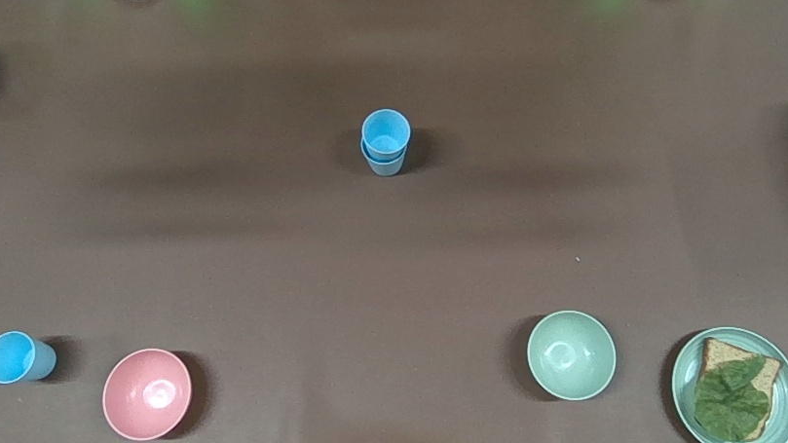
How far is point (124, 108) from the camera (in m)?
1.20
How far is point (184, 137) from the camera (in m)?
1.18
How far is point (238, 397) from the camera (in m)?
1.01
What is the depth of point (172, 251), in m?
1.10
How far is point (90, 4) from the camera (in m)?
1.28
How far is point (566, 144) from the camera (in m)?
1.15
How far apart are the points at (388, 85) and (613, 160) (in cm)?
42.8
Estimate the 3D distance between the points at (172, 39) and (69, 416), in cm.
69.4
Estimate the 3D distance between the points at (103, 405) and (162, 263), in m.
0.24
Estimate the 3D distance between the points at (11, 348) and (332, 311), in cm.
50.1
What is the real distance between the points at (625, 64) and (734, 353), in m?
0.54
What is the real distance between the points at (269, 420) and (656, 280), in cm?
66.6
